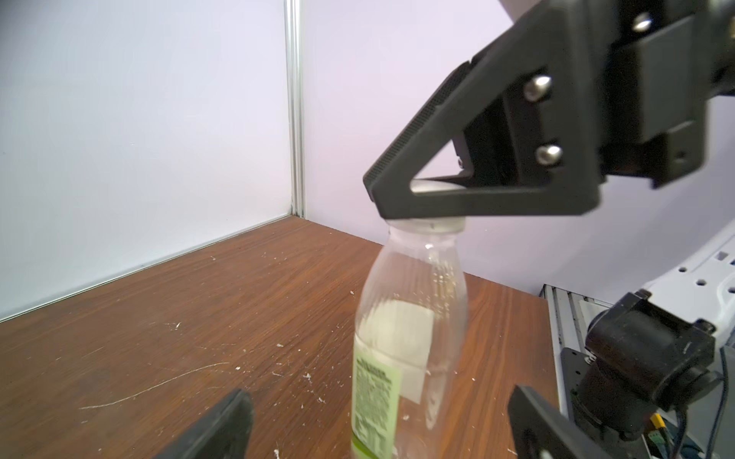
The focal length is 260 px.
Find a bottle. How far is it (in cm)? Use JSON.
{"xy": [412, 311], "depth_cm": 12.9}
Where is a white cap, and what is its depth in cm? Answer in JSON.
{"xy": [442, 225], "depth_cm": 11.8}
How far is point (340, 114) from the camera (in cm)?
67.3
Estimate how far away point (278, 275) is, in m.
0.511
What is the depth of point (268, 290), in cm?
46.7
